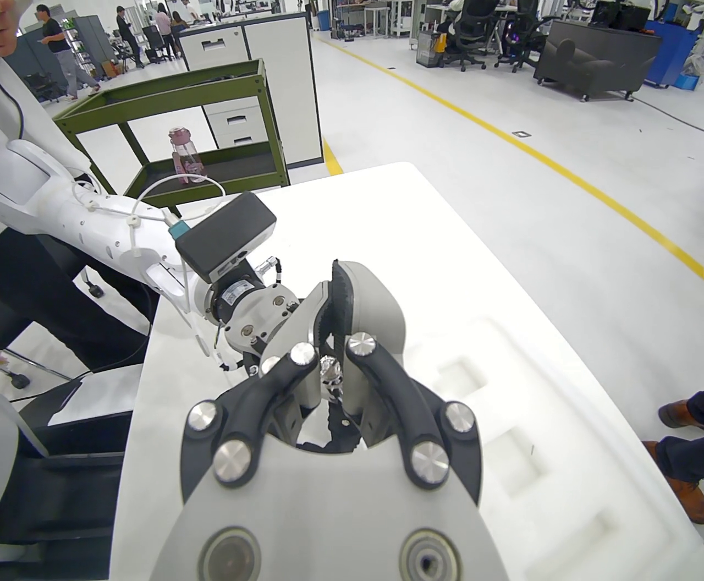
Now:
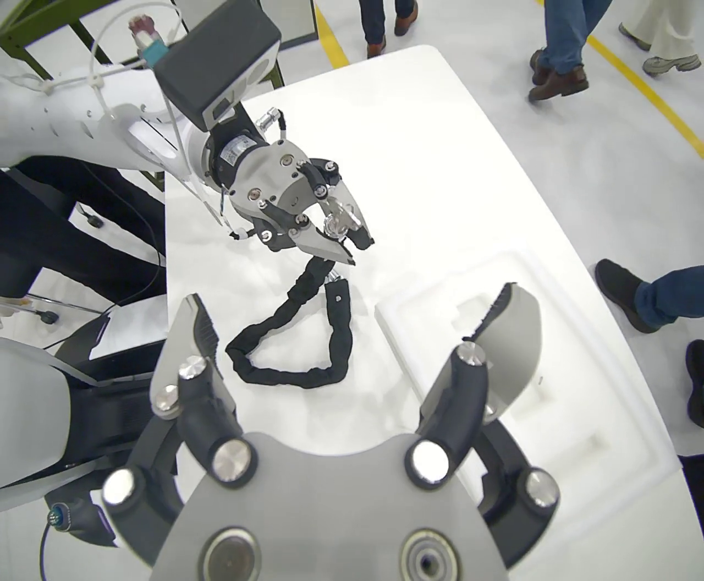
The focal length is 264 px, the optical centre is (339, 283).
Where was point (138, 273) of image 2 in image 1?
[125, 341]
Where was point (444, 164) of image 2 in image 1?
[423, 245]
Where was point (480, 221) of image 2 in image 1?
[457, 292]
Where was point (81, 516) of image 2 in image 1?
out of view
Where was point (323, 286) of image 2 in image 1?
hidden
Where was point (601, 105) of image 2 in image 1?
[566, 212]
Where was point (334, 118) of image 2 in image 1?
[330, 209]
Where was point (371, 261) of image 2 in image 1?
hidden
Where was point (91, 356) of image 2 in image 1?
[50, 422]
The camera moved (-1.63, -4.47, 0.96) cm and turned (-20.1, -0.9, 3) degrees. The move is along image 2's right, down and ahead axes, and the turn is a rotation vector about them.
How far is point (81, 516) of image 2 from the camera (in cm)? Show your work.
Same point in image 1: out of view, so can't triangulate
Depth by eye ≈ 53.2 cm
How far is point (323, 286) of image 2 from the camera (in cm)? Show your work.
Same point in image 1: hidden, so can't triangulate
Depth by eye ≈ 38.3 cm
